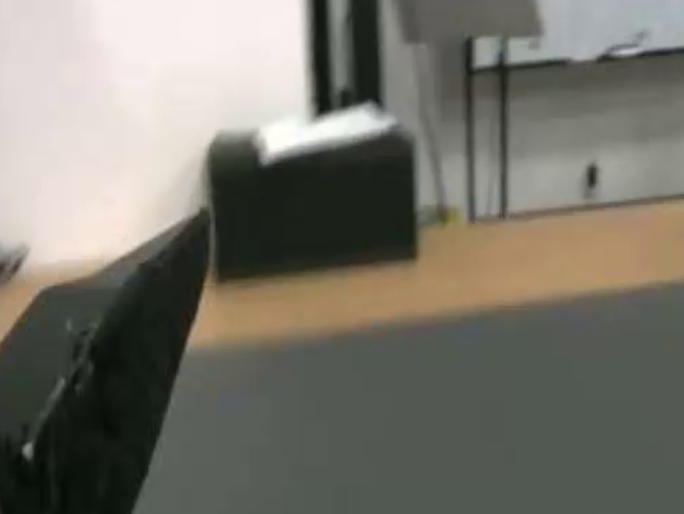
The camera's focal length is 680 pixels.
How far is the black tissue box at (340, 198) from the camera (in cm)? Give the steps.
Real size ≈ 18.7 cm
Edge pixels: (213, 207), (414, 194)
Size in pixels = √((414 - 213)² + (207 - 194)²) = 201 px
Depth = focal length × real size / size in pixels = 680 × 18.7 / 201 = 63.3 cm
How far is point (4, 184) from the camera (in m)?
0.683
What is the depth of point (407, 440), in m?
0.395
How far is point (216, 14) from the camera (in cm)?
70.9
